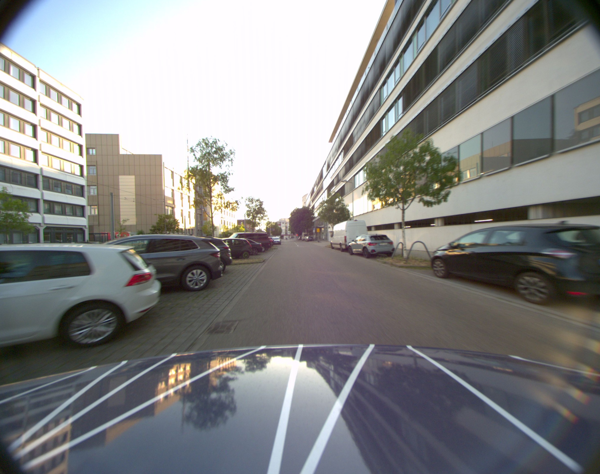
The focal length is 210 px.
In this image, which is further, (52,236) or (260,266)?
(52,236)

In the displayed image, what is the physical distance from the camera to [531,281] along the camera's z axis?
13.3 ft

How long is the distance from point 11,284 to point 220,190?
10213 mm

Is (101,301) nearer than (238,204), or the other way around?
(101,301)

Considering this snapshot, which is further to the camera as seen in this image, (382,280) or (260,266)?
(260,266)

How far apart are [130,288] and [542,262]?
7192mm

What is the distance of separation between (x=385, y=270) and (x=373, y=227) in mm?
16626

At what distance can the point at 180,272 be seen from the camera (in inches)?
225

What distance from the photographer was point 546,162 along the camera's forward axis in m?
7.89

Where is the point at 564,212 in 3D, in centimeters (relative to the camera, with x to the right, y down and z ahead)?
(1030, -105, 823)

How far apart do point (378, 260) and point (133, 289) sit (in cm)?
1147

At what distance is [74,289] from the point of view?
2890 millimetres

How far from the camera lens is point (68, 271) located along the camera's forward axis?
9.65 feet

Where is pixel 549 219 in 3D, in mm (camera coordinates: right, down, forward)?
(9698, -781, 8221)

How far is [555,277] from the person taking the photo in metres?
3.77

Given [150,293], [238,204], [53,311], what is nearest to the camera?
[53,311]

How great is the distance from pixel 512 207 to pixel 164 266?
43.7ft

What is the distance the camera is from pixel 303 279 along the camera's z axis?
318 inches

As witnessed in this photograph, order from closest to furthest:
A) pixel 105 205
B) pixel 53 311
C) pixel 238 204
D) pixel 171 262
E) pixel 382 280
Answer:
pixel 53 311 → pixel 171 262 → pixel 382 280 → pixel 238 204 → pixel 105 205

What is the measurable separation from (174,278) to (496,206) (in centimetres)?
1340

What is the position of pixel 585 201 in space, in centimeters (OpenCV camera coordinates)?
(925, -123, 686)

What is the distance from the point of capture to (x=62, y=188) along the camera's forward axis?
3021 cm

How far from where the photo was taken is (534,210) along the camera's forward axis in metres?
8.47
